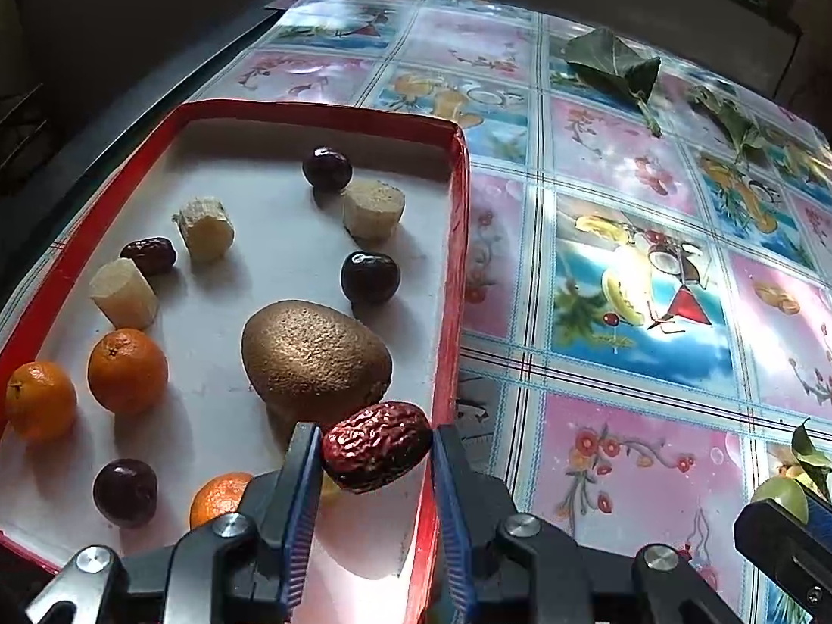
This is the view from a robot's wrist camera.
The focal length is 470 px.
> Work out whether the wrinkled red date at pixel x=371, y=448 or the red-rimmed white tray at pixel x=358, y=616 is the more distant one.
The red-rimmed white tray
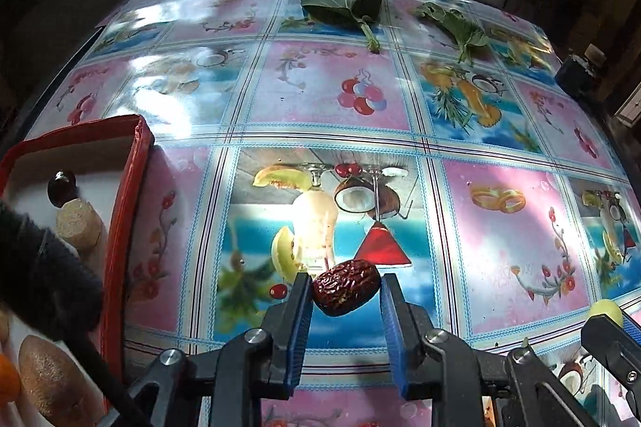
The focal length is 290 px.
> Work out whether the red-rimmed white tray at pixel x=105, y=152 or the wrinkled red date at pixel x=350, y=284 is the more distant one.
The red-rimmed white tray
